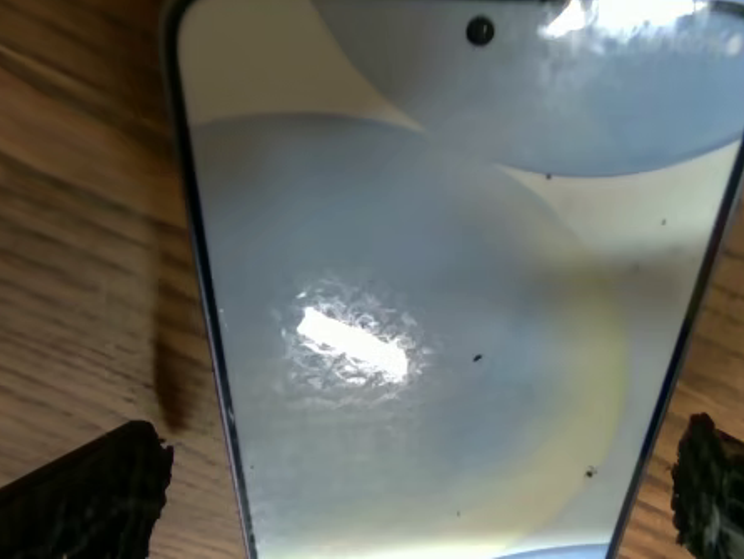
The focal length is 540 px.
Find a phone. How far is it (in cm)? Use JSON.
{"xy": [467, 142], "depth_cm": 7.1}
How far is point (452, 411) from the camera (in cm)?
9.2
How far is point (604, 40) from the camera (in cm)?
6.6
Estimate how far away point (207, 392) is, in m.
0.099
